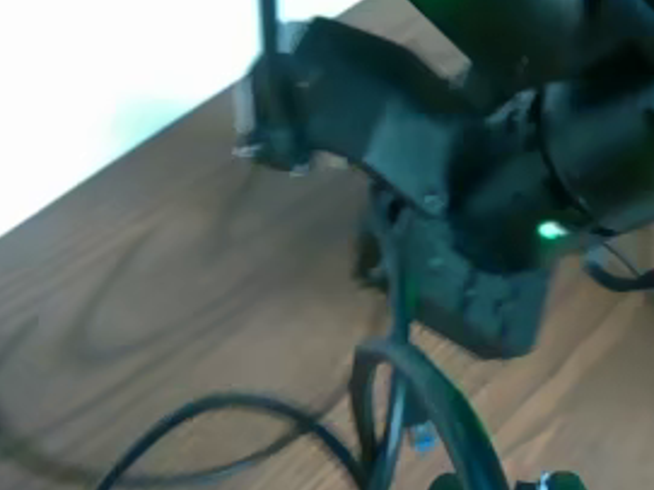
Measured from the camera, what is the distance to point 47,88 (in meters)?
0.517

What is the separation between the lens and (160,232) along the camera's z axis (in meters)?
0.552

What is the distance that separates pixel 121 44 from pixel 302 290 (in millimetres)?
193

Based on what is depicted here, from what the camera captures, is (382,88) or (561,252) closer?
(561,252)

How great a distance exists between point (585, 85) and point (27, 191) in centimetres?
43.0

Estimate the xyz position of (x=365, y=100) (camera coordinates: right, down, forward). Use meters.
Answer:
(0.014, -0.049, 0.271)

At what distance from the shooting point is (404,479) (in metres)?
0.443

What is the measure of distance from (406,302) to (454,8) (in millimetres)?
110

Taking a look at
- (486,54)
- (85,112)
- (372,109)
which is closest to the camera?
(486,54)

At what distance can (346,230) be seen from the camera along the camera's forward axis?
547 millimetres

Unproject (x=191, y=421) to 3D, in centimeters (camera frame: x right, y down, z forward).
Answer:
(-7.3, 10.0, 47.4)

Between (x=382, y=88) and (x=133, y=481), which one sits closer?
(x=382, y=88)

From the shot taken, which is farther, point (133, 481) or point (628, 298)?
point (628, 298)

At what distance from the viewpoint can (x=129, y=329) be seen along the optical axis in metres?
0.511

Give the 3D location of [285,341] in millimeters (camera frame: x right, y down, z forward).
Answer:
(-22, 59, 500)

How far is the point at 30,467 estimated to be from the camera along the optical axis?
0.466 metres

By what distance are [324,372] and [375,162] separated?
241 millimetres

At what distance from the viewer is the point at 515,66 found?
195 mm

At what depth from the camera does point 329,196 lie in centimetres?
56.5

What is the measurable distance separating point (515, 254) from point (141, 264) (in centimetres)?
33.1

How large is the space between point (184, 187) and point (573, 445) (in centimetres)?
31.3

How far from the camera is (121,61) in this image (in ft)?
1.784

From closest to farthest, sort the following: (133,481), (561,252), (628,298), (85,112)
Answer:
1. (561,252)
2. (133,481)
3. (628,298)
4. (85,112)
